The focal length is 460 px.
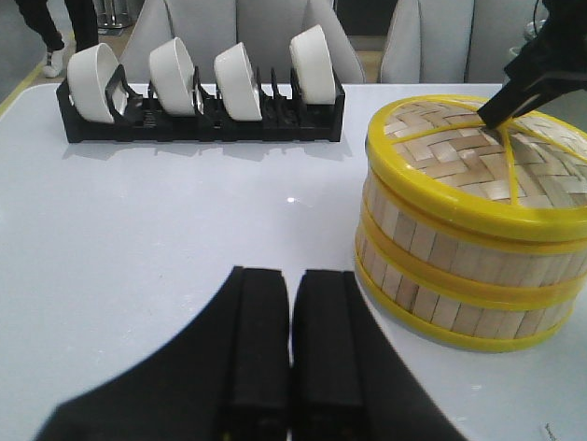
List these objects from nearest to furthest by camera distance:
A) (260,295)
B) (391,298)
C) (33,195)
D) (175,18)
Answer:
(260,295) → (391,298) → (33,195) → (175,18)

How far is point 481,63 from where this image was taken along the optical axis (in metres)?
1.049

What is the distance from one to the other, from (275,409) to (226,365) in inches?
0.42

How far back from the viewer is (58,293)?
1.445 feet

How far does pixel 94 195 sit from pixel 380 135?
0.358 m

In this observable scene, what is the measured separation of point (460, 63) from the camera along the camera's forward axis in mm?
1047

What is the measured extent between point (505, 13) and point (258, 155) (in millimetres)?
722

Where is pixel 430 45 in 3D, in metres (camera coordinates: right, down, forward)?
(0.306, -0.391, 1.011)

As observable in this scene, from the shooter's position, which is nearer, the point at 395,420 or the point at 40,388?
the point at 395,420

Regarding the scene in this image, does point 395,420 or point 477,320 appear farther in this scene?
point 477,320

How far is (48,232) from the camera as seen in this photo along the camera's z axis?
0.508 metres

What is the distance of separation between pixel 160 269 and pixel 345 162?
31.4cm

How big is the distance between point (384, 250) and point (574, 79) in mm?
200

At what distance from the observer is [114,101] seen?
67.1 cm

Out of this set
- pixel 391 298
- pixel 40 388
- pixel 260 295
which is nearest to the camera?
pixel 260 295

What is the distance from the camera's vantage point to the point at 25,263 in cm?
46.9

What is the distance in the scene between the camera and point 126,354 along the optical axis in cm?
39.2

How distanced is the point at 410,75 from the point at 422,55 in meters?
0.071

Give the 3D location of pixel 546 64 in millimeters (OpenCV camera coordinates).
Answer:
(187, -115, 336)

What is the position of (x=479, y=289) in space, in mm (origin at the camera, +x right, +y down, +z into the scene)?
(149, 55, 373)

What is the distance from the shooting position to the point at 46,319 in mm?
417

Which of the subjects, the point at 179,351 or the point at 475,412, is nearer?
the point at 179,351

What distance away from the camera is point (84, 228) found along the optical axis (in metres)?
0.517
